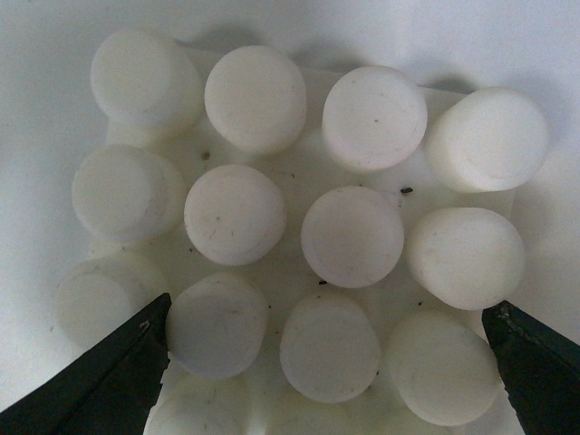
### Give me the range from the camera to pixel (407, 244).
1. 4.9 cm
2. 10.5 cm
2.

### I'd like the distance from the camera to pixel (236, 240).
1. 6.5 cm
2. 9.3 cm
2.

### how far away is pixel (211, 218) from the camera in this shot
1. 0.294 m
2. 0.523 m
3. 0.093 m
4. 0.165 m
3.

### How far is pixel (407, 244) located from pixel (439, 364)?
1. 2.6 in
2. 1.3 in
2.

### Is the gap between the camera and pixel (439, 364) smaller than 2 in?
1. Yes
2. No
2.

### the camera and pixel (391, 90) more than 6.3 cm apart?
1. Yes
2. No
1.

